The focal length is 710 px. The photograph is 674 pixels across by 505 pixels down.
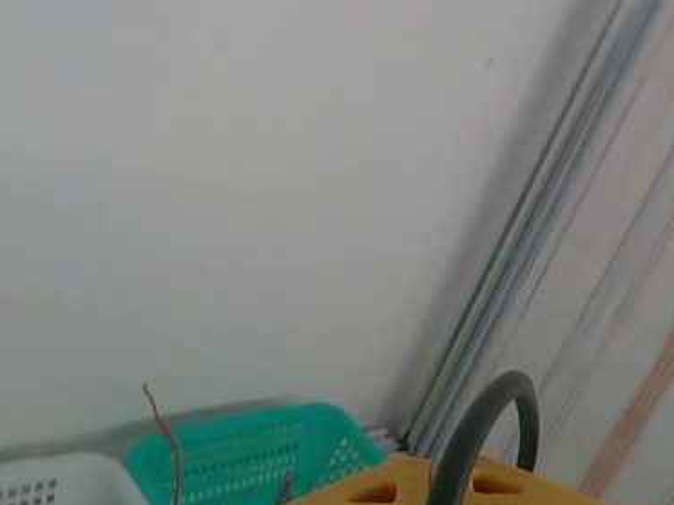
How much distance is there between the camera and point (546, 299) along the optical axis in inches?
34.68

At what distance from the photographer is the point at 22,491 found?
0.627 meters

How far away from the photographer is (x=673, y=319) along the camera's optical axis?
29.79 inches

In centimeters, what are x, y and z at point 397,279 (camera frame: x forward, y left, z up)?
(92.1, -8.1, -3.5)

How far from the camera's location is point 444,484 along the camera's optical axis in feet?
0.242

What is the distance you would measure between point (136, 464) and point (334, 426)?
0.236 m

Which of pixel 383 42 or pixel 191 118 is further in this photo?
pixel 383 42

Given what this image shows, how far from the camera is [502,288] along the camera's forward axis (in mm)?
921

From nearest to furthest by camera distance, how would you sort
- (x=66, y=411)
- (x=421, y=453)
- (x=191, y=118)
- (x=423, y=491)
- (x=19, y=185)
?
1. (x=423, y=491)
2. (x=19, y=185)
3. (x=191, y=118)
4. (x=66, y=411)
5. (x=421, y=453)

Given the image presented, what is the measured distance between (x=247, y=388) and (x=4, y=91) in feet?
1.485

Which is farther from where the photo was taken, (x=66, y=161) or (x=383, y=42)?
(x=383, y=42)

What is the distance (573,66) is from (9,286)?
65.7cm

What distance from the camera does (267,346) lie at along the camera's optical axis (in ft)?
2.789

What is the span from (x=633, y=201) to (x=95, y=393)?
2.038 ft

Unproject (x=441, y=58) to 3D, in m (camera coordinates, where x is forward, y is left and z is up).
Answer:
(0.756, -0.114, 0.211)

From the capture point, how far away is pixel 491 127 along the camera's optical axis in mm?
867

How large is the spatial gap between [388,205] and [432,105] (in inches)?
5.06

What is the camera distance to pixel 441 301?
100.5 centimetres

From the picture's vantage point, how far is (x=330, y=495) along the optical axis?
0.265 feet

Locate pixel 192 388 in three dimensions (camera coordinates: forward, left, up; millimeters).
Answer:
(817, 157, -151)

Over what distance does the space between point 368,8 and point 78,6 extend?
262mm

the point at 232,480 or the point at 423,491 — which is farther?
the point at 232,480

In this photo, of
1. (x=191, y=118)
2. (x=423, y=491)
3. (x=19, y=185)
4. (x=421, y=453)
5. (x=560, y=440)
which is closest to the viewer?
(x=423, y=491)
